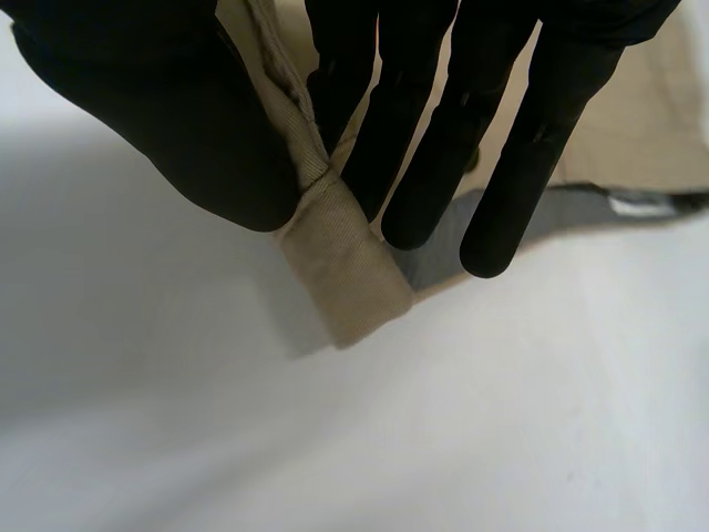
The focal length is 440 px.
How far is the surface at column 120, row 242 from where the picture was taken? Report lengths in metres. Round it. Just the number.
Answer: 0.20
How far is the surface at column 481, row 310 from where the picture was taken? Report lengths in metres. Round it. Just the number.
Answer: 0.25
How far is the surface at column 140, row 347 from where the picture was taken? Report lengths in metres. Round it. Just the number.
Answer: 0.20
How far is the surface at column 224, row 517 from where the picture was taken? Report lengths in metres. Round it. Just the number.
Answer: 0.21
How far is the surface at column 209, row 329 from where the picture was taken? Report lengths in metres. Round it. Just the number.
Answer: 0.21
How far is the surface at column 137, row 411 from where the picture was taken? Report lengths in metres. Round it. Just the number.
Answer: 0.20
